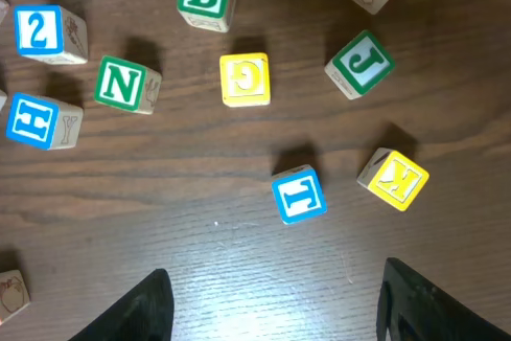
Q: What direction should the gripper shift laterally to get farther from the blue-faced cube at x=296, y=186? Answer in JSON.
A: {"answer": "left"}
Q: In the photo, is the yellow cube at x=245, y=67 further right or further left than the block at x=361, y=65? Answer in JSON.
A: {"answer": "left"}
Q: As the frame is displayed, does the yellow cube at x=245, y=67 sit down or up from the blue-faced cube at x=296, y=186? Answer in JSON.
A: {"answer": "up"}
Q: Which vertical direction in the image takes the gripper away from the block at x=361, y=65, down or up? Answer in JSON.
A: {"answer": "down"}
